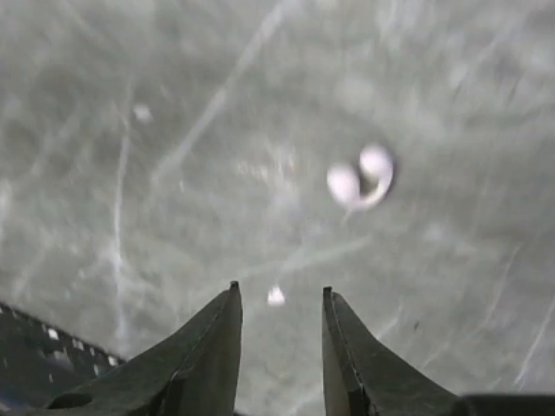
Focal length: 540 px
- the white earbud at (344, 184) camera depth: 22.2 centimetres
- sensor-to-surface at (56, 199) distance: 28.1 centimetres
- estimated depth of the surface at (397, 348): 24.5 centimetres
- 3D distance between the white earbud at (344, 184) and the surface at (386, 18): 6.7 centimetres
- measured depth of the surface at (374, 4): 21.4 centimetres
- lens-to-surface at (203, 62) distance: 24.0 centimetres
- camera range to the surface at (8, 10): 26.2 centimetres
